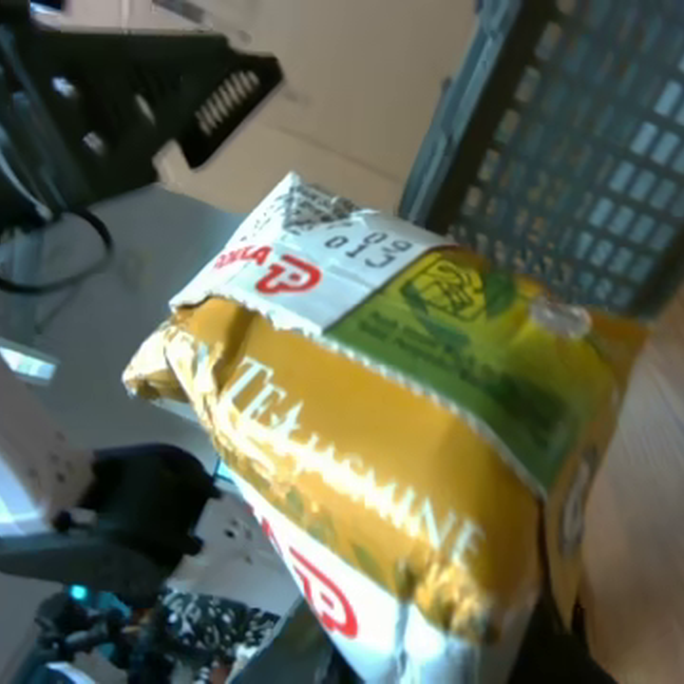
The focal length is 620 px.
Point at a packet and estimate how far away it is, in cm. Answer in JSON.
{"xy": [401, 388], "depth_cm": 7.1}
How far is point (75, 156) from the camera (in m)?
0.236
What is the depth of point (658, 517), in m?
0.523
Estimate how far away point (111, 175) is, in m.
0.244
